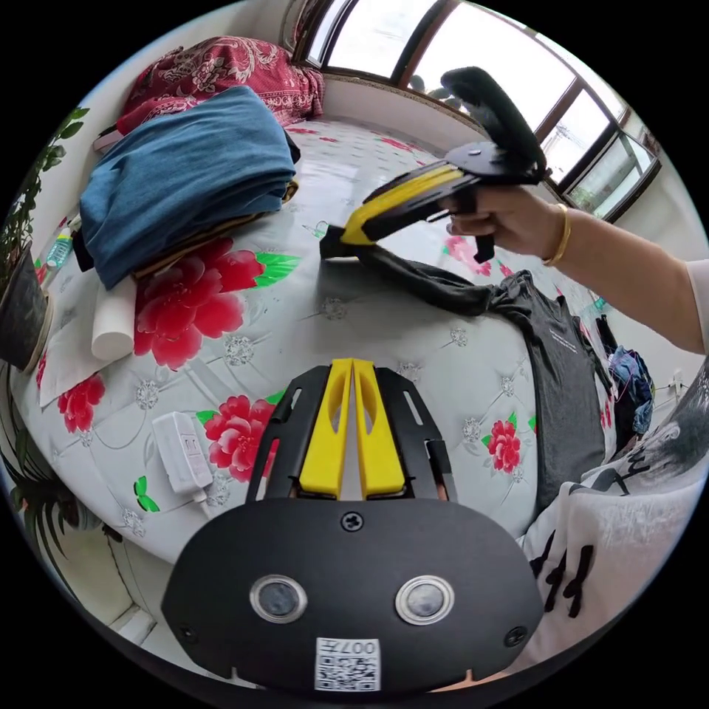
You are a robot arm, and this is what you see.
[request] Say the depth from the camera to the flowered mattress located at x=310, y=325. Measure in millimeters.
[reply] 261 millimetres, roughly.
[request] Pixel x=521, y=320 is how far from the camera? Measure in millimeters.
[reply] Close to 400 millimetres.
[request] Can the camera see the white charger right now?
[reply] Yes
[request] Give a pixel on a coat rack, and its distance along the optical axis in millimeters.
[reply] I'd need a view that shows the coat rack, and this one doesn't.
